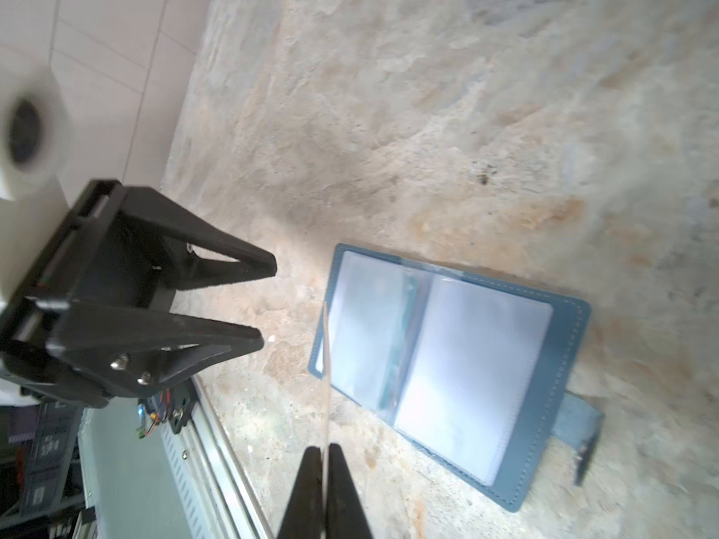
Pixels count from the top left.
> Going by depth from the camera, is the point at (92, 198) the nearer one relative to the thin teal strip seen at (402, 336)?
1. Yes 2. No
1
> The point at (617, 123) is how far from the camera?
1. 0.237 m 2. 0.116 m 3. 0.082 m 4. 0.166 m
4
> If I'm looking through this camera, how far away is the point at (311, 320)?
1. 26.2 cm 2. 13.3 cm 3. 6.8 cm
1
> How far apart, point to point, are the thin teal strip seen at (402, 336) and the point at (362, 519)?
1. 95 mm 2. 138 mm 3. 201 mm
2
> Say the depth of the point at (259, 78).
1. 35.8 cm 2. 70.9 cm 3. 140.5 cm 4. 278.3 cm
1
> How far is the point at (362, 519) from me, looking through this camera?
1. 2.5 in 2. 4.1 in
1
